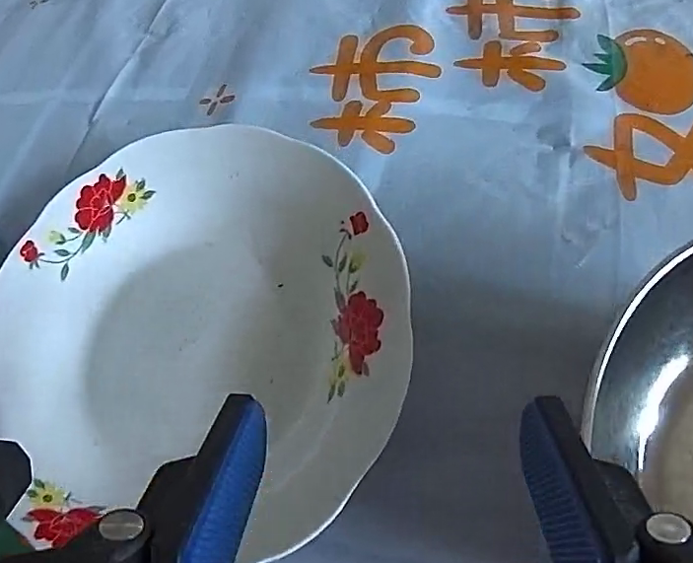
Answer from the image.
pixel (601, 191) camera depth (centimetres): 22
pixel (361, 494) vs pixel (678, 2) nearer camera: pixel (361, 494)
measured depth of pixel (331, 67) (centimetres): 28
